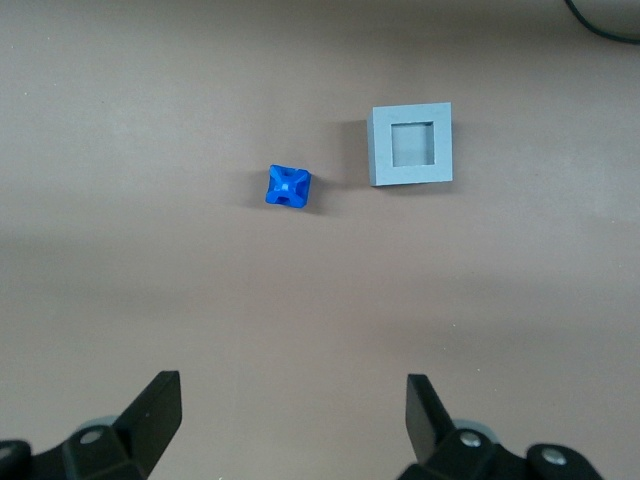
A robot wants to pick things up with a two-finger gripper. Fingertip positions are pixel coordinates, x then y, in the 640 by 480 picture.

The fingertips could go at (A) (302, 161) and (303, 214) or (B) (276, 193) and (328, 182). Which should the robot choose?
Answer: A

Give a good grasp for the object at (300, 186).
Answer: [[263, 182], [316, 191]]

